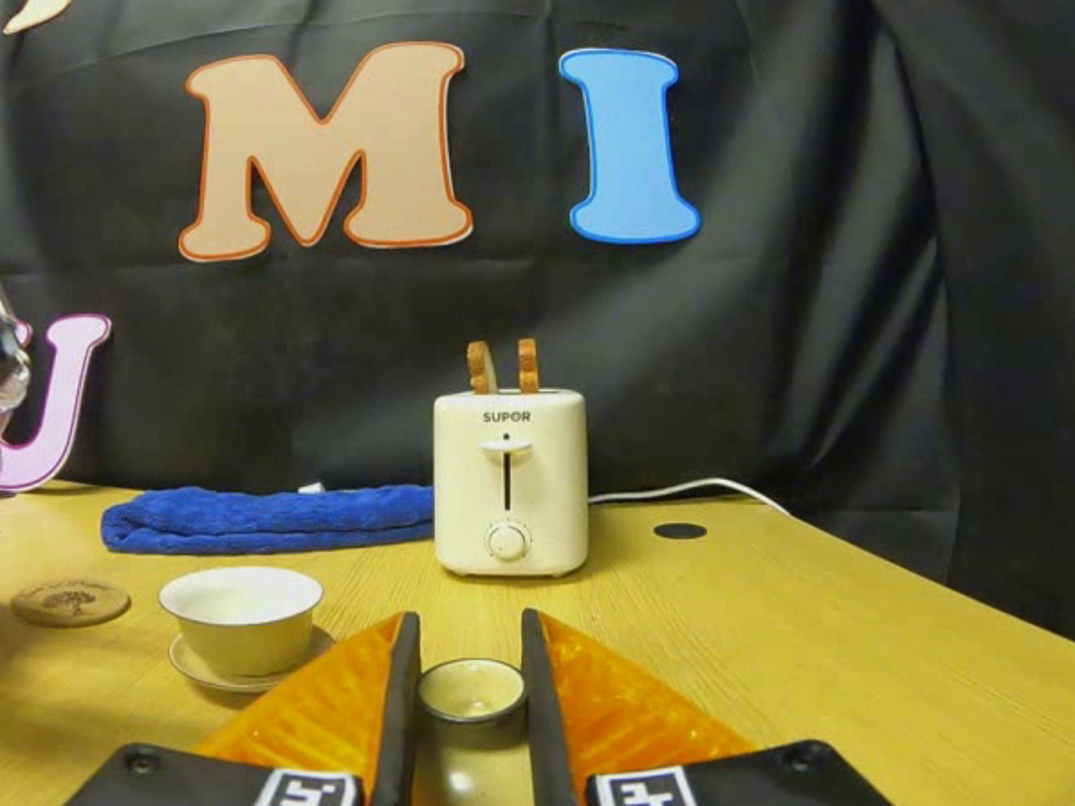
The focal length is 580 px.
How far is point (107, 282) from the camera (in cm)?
71.5
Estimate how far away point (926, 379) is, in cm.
57.3
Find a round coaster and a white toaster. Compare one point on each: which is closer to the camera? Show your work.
Round coaster: pixel (71, 601), depth: about 32.5 cm
White toaster: pixel (513, 433), depth: about 44.8 cm
Comparison: 32.5 < 44.8
Answer: round coaster
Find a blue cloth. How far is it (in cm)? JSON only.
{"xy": [192, 520], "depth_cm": 51.4}
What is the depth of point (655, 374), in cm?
67.3
